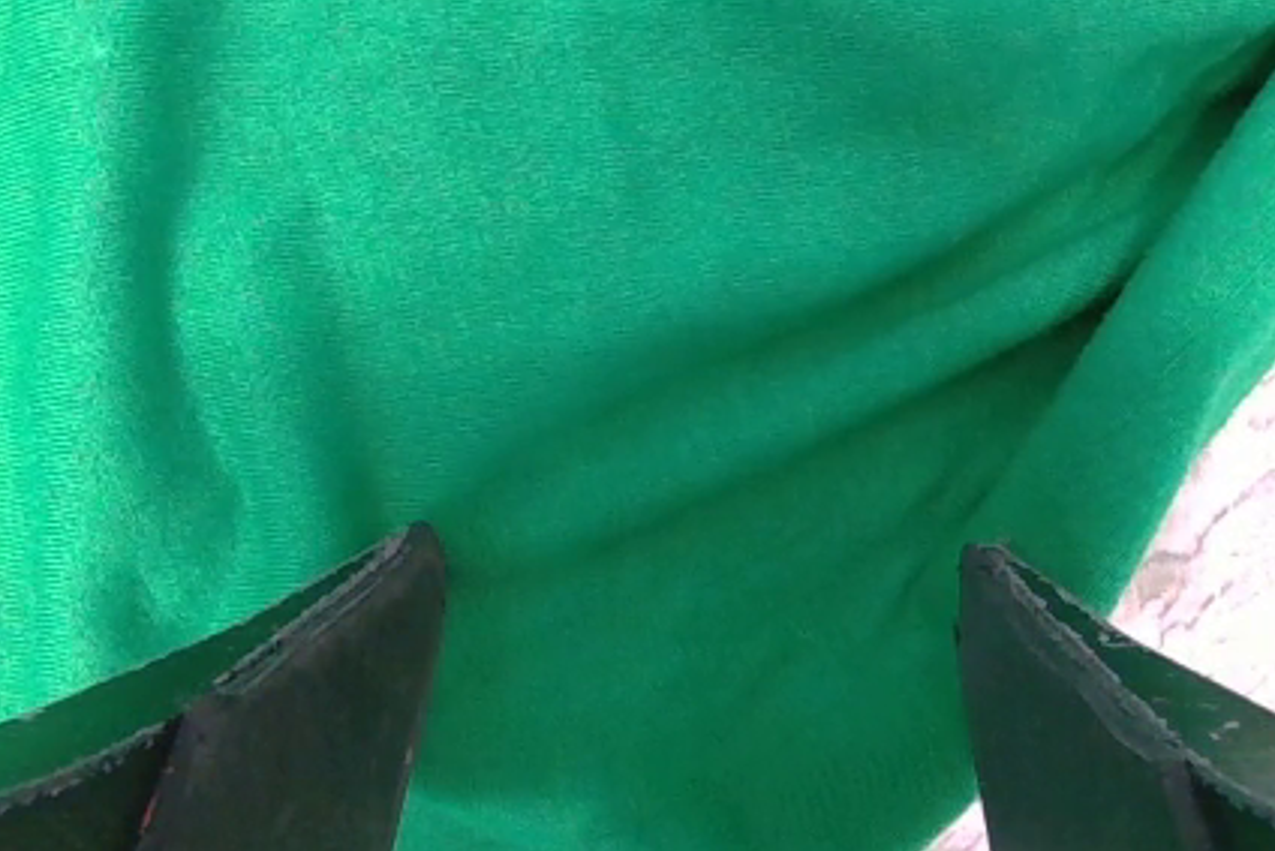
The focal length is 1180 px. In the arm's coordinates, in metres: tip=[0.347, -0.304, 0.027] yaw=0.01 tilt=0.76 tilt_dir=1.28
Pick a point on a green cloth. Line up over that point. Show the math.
Green cloth: at (723, 154)
Where the gripper would land: (678, 545)
Offset right in the picture ~ 0.005 m
Offset up in the picture ~ 0.052 m
Picture right, in the arm's axes = (cos(yaw), sin(yaw)) = (cos(0.01), sin(0.01)) = (1.000, 0.010)
Picture up, in the arm's axes = (-sin(yaw), cos(yaw)) = (-0.010, 1.000)
Move = offset right * picture right + offset up * picture up = 0.005 * (1.000, 0.010) + 0.052 * (-0.010, 1.000) = (0.004, 0.052) m
Target = tip + move = (0.347, -0.304) + (0.004, 0.052) = (0.351, -0.252) m
Length of the move = sqrt(0.004**2 + 0.052**2) = 0.052 m
Already lined up (within 0.02 m)? 0.052 >= 0.02, so no
